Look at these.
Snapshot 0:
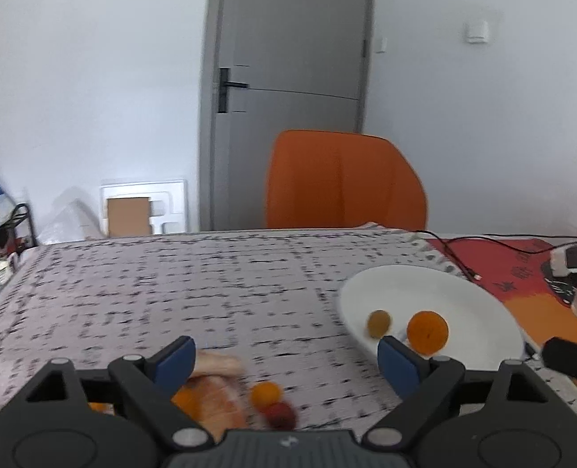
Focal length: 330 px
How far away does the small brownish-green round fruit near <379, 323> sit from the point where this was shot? 0.308 m
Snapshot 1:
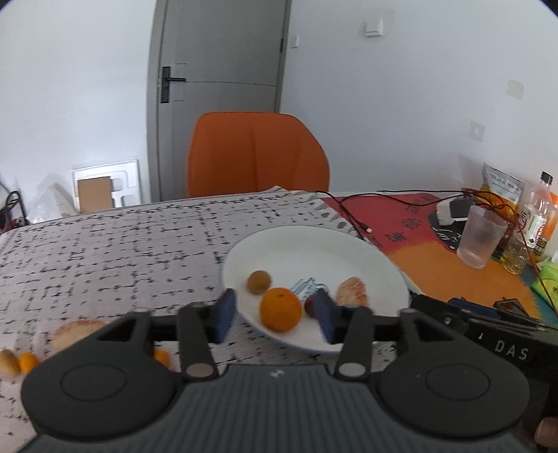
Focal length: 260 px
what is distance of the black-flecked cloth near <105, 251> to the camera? 0.310 m
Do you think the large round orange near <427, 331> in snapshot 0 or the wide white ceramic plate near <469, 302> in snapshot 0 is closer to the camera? The large round orange
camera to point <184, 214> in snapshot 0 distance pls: 1.677 m
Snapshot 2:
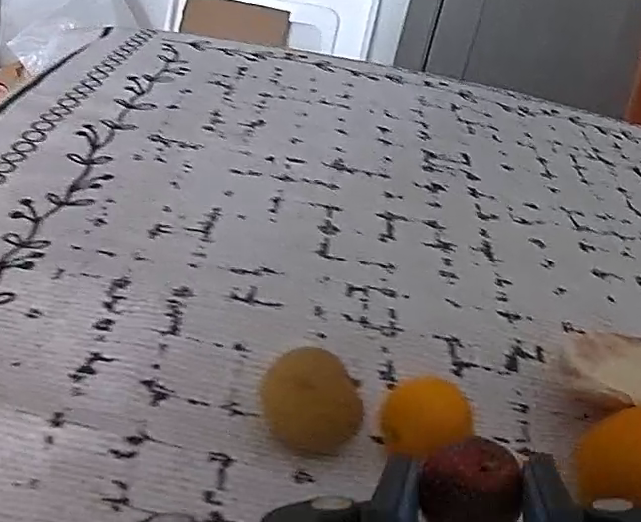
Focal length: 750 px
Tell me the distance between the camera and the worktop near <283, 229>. 0.282 m
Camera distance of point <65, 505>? 0.163 m
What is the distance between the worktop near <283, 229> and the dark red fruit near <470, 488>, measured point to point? 0.164 m
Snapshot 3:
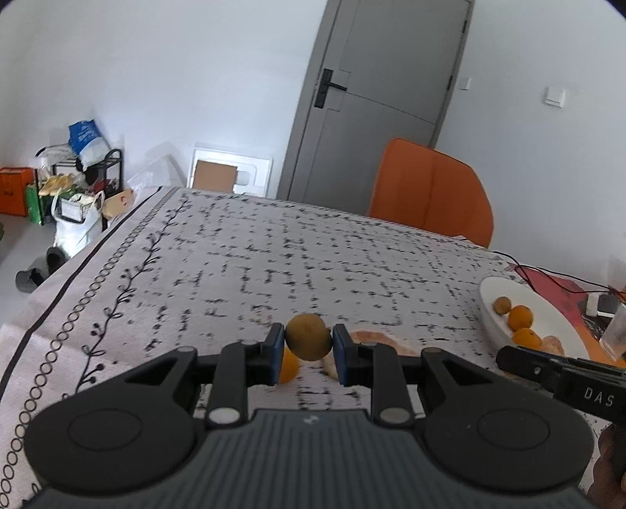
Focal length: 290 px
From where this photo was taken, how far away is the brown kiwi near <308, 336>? 0.132 m
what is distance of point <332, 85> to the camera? 1.379 m
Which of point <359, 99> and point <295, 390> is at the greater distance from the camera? Point <359, 99>
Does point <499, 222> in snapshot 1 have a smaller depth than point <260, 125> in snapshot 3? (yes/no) Yes
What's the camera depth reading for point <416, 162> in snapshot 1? 0.808 m
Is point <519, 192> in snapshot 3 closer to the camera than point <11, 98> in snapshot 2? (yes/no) No
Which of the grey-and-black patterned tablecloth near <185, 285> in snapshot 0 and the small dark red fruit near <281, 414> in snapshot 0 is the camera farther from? The grey-and-black patterned tablecloth
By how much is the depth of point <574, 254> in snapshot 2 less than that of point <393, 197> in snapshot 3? 0.401 m
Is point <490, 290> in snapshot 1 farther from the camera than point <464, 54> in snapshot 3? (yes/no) No
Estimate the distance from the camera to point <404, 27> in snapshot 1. 0.661 m
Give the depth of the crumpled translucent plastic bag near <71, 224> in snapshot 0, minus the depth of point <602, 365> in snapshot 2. 1.154 m
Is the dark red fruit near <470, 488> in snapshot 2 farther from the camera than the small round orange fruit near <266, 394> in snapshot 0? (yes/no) No
